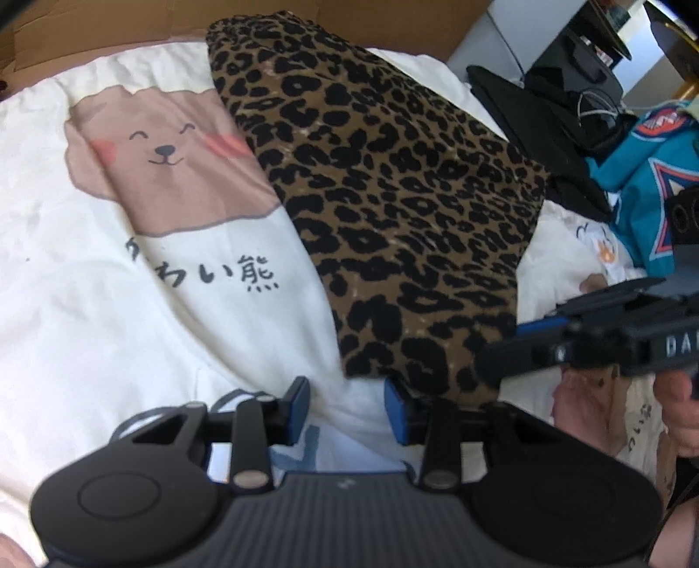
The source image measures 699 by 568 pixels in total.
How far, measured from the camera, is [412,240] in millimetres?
198

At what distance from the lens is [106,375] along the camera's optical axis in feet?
0.393

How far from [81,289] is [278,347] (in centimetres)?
11.3

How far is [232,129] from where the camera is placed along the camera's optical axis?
0.668 feet

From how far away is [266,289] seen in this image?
0.540 feet

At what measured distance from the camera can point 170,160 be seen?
0.573ft

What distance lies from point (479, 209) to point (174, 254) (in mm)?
229

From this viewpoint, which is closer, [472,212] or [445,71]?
[472,212]

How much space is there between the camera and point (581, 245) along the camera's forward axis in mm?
284

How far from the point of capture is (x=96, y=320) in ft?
0.415

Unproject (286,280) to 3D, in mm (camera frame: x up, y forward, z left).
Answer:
(15, 171, 31)

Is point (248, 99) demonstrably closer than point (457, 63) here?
Yes

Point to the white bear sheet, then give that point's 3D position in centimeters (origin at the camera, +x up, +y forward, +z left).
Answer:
(109, 271), at (1.9, 13.8, 12.5)

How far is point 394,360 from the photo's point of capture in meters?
0.156

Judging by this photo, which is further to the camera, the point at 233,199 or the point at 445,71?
the point at 445,71

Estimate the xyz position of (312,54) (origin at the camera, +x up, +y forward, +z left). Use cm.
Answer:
(22.5, 22.1, 2.9)

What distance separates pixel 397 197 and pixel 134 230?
6.83 inches

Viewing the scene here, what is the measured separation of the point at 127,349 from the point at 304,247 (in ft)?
0.359
